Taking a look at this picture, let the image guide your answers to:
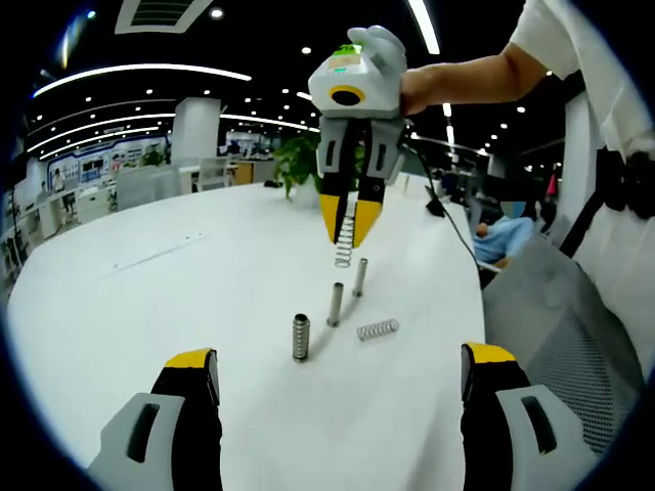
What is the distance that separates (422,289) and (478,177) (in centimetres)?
502.3

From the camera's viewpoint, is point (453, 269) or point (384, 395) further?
point (453, 269)

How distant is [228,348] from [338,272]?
0.23m

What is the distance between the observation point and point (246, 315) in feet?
0.83

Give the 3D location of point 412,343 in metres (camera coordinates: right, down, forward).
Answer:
(0.097, 0.117, 0.241)

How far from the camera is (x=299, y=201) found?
2.555 ft

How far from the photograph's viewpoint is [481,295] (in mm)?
358

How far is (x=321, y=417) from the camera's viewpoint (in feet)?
0.48

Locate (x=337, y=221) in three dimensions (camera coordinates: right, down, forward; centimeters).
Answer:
(0.2, -2.8, 21.1)

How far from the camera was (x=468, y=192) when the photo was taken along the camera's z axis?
3.82 m

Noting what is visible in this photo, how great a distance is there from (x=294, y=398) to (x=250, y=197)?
2.754 feet

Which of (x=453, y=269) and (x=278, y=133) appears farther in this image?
(x=278, y=133)

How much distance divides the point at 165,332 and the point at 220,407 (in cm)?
12.6

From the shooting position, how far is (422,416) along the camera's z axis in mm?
147

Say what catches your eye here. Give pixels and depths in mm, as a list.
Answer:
- loose spring (378, 329): 257 mm

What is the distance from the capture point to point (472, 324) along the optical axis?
0.27 meters

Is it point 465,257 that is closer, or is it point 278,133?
point 465,257

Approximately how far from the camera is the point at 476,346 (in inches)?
3.51
